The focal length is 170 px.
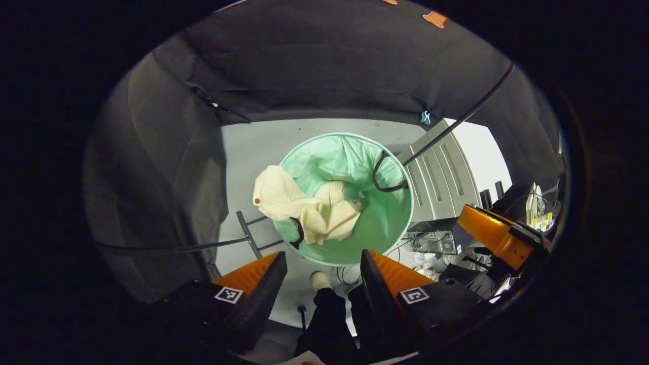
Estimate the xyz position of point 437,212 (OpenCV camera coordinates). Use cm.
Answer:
(48.3, 13.9, 56.0)

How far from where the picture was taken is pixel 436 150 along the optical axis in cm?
50.9

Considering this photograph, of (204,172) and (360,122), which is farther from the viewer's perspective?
(360,122)

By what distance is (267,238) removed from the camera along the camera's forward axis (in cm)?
78.5

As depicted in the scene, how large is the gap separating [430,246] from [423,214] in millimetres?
258

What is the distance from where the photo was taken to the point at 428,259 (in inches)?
33.94

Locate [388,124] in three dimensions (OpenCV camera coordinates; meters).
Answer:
(0.513, -0.532, 1.139)

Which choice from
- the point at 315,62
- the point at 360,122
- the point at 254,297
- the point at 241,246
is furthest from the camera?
the point at 360,122

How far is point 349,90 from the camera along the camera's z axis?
76.1cm

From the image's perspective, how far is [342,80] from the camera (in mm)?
683

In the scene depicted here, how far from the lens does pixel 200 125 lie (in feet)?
2.023

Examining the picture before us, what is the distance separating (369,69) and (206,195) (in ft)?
3.675

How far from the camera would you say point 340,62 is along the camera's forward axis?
55.8 centimetres

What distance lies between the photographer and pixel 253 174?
881 mm

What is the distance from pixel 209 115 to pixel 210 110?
37 millimetres

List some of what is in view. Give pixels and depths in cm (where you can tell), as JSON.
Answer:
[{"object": "black cable", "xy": [376, 177]}, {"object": "shoe", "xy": [319, 279], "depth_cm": 67.3}, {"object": "grey cabinet", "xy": [440, 177], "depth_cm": 51.7}, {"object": "hamper", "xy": [379, 220]}]

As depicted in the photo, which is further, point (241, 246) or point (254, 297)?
point (241, 246)

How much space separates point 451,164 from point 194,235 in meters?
1.159
